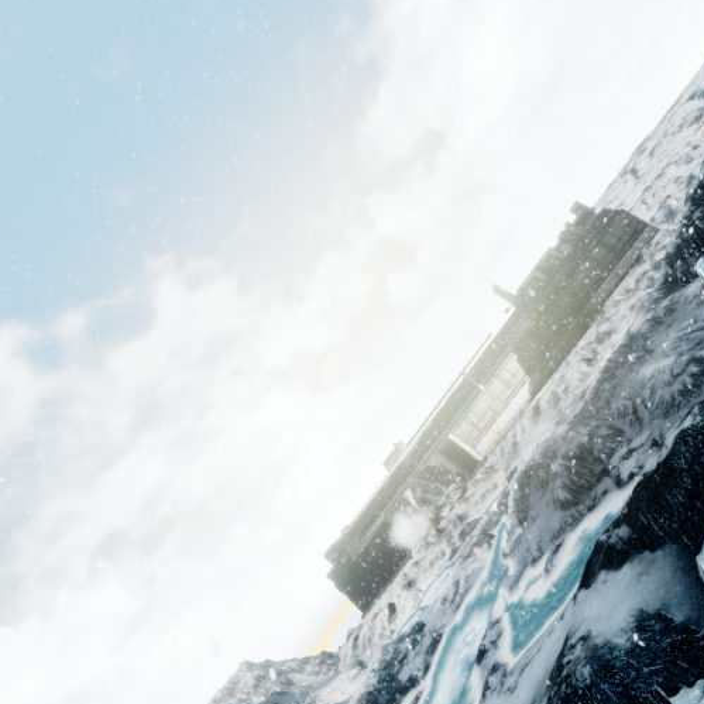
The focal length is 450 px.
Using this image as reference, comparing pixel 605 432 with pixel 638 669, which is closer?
pixel 638 669

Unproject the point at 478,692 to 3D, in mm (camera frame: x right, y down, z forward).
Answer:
(3225, 8631, 11509)

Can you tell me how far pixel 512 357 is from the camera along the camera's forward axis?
3064 centimetres

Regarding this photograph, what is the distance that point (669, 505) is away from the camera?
8.09m

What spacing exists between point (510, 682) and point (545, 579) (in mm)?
3395

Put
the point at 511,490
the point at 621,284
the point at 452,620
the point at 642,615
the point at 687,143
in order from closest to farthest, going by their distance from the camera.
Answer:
the point at 642,615
the point at 452,620
the point at 511,490
the point at 621,284
the point at 687,143

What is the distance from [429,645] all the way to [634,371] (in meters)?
12.1

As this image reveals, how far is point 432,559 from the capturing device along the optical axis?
26313 mm

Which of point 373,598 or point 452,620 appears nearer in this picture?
point 452,620

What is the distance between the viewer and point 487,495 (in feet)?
85.3

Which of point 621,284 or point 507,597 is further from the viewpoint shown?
point 621,284

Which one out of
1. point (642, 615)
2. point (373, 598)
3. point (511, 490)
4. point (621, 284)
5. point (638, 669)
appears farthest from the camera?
point (373, 598)

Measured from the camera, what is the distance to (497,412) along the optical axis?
30737 mm

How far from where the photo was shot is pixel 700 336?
13.0 m

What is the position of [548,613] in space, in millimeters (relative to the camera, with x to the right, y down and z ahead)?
(4993, 6652, 11605)

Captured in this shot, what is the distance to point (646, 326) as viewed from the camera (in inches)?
631

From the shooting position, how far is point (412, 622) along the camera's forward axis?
2132cm

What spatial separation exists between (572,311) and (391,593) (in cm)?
2118

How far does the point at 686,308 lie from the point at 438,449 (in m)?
19.1

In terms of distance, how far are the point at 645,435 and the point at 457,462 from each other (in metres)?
19.7

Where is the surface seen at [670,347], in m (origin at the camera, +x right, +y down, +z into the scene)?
(9.62, -0.11, 13.89)

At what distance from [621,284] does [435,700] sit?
26.1m

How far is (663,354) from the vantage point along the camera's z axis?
45.3 ft
